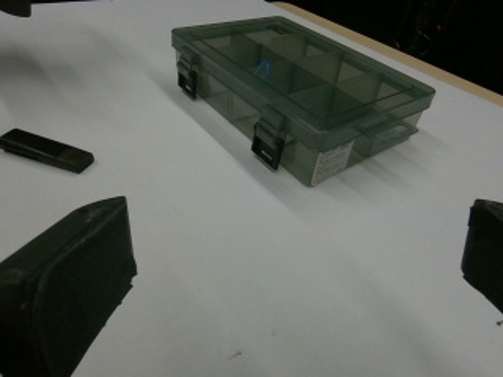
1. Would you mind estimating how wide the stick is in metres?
0.017
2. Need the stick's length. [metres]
0.063
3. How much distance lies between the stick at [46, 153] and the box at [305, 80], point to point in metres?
0.199
